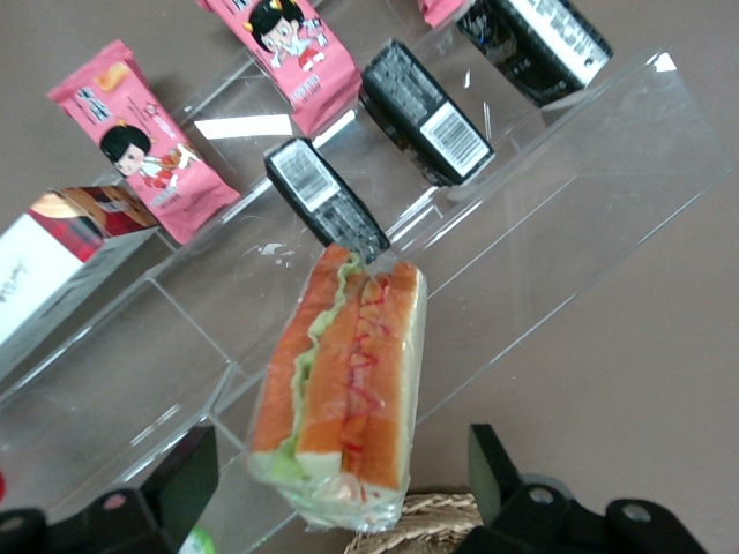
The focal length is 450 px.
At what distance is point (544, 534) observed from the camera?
0.084m

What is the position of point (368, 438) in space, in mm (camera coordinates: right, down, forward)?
(-2, 46, 126)

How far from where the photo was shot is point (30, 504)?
36.5 centimetres

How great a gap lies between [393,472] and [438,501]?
0.315 meters

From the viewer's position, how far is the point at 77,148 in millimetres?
341

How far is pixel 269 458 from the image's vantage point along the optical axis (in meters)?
0.126

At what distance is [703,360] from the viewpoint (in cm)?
40.8

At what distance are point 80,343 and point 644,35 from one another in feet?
1.703

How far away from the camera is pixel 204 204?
302 mm

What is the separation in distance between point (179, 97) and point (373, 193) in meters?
0.166

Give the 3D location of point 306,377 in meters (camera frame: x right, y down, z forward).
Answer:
(-0.023, 0.034, 0.148)

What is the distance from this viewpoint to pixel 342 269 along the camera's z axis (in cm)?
19.6

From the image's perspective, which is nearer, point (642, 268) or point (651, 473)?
point (642, 268)

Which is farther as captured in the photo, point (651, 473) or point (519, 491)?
point (651, 473)

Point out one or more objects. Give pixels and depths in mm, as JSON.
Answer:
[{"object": "sandwich", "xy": [345, 381], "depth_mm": 145}]

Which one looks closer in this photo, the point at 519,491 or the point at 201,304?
the point at 519,491

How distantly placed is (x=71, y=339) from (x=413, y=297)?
1.023ft

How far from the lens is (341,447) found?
0.408ft
